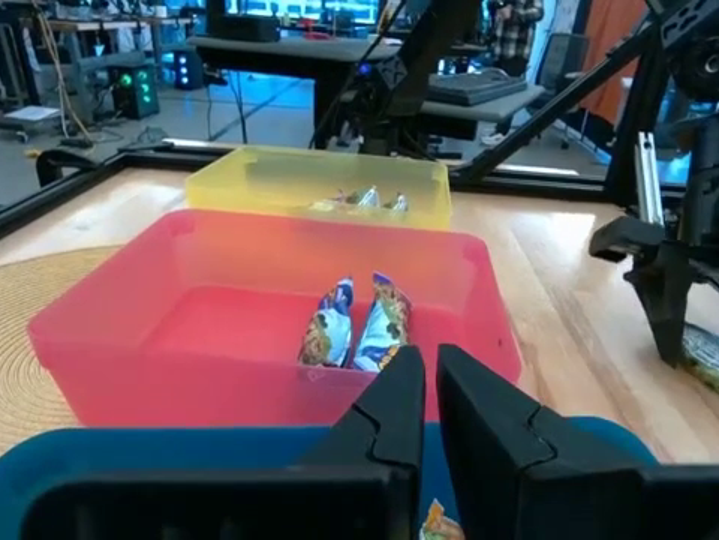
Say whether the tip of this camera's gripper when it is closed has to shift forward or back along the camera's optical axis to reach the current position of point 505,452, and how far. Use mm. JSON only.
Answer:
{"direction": "back", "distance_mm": 46}

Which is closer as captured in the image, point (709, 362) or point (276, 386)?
point (276, 386)

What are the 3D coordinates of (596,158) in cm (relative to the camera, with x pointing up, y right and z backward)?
(83.6, 178.0, -354.7)

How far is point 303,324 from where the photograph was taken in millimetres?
379

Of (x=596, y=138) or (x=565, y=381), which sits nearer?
(x=565, y=381)

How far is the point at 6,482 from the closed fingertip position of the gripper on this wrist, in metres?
0.162

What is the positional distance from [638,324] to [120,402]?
0.397m

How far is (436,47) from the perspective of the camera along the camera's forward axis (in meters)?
0.590

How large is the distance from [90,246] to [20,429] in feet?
0.806

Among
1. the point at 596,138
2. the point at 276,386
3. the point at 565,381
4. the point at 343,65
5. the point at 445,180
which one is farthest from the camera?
the point at 596,138

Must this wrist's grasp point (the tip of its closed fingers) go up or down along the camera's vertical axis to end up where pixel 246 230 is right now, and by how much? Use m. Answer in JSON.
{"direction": "up", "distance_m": 0.053}

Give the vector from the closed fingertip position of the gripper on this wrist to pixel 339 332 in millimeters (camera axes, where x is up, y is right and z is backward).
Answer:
(-23, -29, -227)

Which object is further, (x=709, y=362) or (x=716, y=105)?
(x=716, y=105)

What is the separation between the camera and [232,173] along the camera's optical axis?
1.851 feet

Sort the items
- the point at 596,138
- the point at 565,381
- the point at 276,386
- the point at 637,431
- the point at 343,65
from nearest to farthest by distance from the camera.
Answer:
the point at 276,386 → the point at 637,431 → the point at 565,381 → the point at 343,65 → the point at 596,138

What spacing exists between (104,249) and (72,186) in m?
0.181

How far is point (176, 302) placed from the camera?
391 mm

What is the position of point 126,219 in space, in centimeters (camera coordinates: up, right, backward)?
(5.5, -25.7, -54.6)

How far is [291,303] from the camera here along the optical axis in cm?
40.5

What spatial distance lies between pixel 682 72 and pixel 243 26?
100.8 centimetres

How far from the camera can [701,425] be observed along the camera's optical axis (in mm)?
301

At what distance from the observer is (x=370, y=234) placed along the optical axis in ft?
1.285

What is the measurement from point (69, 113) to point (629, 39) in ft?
13.317

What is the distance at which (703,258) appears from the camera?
34.8 cm

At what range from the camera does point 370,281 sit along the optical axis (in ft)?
1.327

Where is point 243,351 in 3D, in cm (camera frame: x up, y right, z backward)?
(-5.8, -8.1, -34.5)

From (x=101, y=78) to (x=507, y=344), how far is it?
457.3 centimetres
